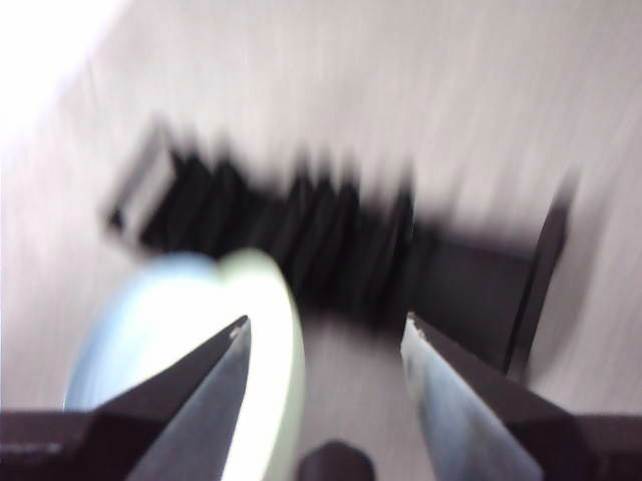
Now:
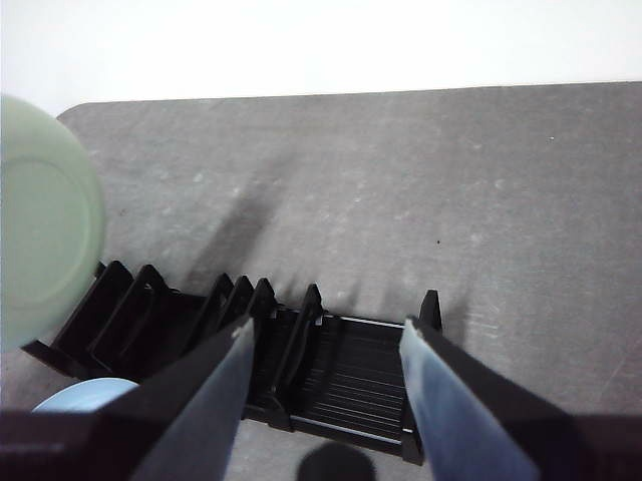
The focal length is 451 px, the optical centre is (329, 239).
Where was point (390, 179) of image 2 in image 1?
[511, 58]
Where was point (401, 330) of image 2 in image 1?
[513, 245]
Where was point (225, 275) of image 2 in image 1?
[304, 171]
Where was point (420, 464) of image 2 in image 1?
hidden
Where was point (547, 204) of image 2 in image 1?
out of view
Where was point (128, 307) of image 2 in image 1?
[210, 203]
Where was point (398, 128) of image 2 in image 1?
out of view
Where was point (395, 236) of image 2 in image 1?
[513, 131]
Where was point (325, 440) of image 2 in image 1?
hidden
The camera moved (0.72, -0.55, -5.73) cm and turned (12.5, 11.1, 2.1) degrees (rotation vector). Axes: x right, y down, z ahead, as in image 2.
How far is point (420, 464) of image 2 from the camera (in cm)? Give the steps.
Same point in image 1: hidden, so can't triangulate
Depth by eye ≈ 36.5 cm
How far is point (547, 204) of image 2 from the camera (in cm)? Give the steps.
Same point in image 1: out of view, so can't triangulate
Depth by eye ≈ 49.7 cm
